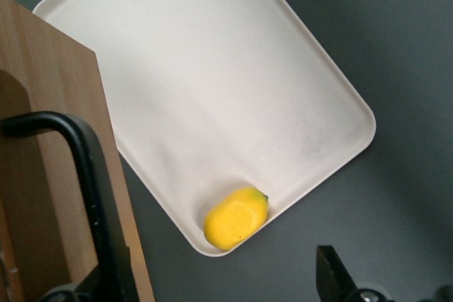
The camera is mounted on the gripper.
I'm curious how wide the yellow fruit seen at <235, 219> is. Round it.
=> roughly 5 cm
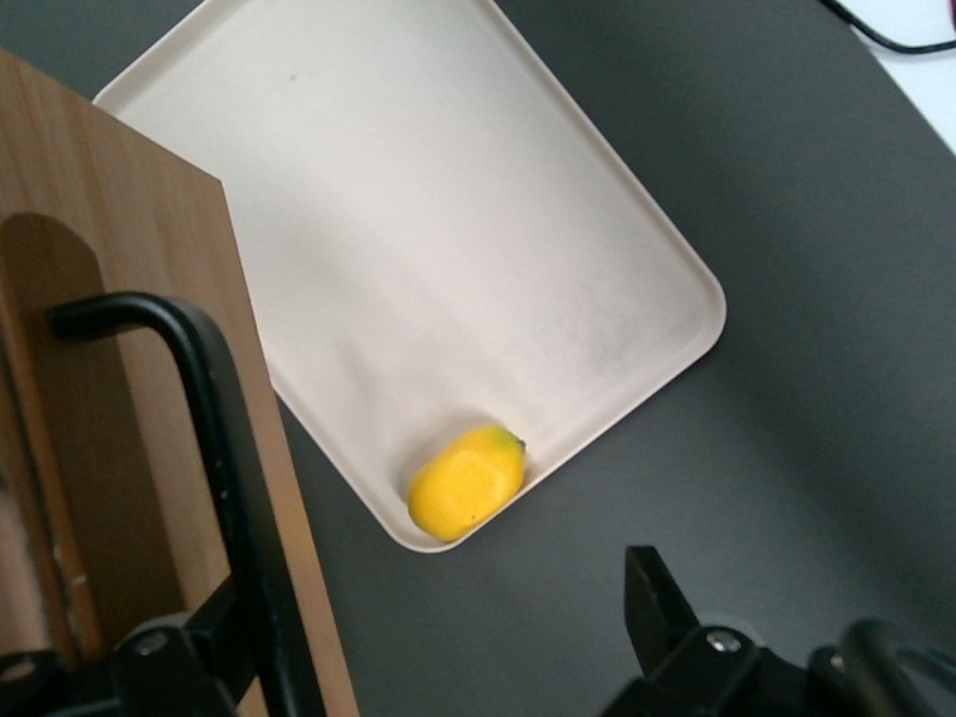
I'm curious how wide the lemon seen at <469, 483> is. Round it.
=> roughly 5 cm
